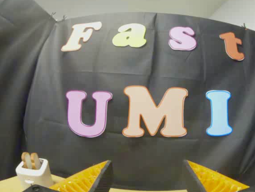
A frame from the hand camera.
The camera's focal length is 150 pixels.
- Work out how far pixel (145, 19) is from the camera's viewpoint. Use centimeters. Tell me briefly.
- About 109.0 centimetres.
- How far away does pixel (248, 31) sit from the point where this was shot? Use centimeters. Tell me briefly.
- 83.1 centimetres from the camera.
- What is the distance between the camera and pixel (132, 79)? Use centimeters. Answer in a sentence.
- It's 90.2 centimetres away.
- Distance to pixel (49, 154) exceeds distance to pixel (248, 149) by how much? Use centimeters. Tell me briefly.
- 22.3 centimetres.
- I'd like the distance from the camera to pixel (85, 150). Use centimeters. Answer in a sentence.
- It's 80.0 centimetres away.
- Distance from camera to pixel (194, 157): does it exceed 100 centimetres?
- No
